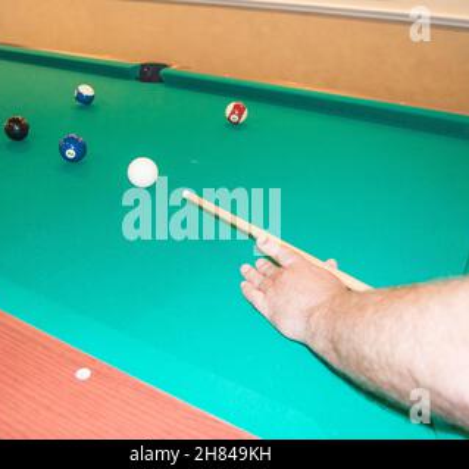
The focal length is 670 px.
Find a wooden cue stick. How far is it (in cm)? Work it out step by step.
Position in the image: (263, 233)
Endpoints: (183, 194), (372, 288)
Span in the image = sqrt((372 - 183)^2 + (288 - 194)^2) = 211 px
Real span: about 32.0 cm
Distance from the camera = focal length * real span / span in the image = 670 * 32.0 / 211 = 101.6 cm
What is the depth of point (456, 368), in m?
0.645
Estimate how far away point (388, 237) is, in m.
1.037
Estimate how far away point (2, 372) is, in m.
0.742
